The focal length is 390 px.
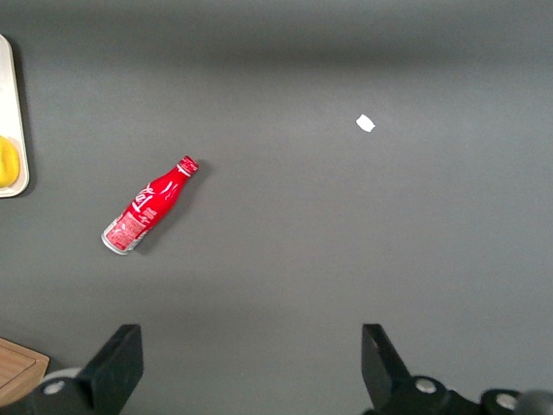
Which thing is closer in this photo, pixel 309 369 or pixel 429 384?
pixel 429 384

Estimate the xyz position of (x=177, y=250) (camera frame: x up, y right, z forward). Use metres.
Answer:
(-0.067, -0.155, 0.600)

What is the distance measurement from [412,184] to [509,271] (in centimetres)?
21.0

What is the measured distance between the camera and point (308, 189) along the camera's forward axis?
1.937 feet

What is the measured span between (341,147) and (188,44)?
27.1 centimetres

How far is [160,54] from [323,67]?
0.788ft

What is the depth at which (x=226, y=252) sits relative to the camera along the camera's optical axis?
0.603 meters

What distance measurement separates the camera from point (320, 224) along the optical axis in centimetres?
59.8

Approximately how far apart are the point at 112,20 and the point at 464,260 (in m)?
0.641

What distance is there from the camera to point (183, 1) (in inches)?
21.67

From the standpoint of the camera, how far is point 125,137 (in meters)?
0.576

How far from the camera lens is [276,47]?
0.563m

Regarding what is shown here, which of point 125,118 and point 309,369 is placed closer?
point 125,118

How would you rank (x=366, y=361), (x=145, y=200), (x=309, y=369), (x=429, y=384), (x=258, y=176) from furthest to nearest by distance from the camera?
(x=309, y=369) → (x=258, y=176) → (x=145, y=200) → (x=366, y=361) → (x=429, y=384)

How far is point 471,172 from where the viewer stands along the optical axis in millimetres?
589

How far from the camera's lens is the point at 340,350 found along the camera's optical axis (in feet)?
2.070

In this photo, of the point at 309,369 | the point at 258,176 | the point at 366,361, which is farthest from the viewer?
the point at 309,369

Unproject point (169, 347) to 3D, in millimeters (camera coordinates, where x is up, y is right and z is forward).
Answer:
(-226, -173, 626)

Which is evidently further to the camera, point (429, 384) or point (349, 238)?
point (349, 238)

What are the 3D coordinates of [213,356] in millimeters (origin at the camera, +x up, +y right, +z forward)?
(-242, -101, 630)

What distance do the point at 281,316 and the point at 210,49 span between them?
42.4 cm

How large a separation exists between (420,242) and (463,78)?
254 millimetres

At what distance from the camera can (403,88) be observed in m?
0.571
